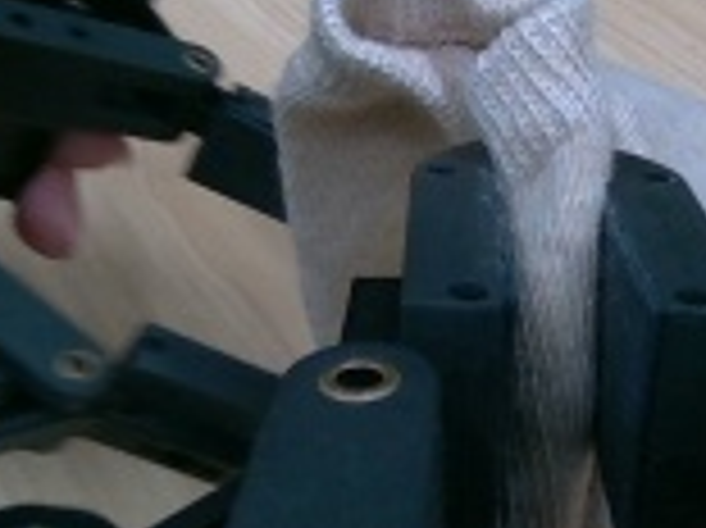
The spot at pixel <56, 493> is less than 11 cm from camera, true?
no
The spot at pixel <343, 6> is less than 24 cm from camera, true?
yes
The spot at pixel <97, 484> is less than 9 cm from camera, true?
no
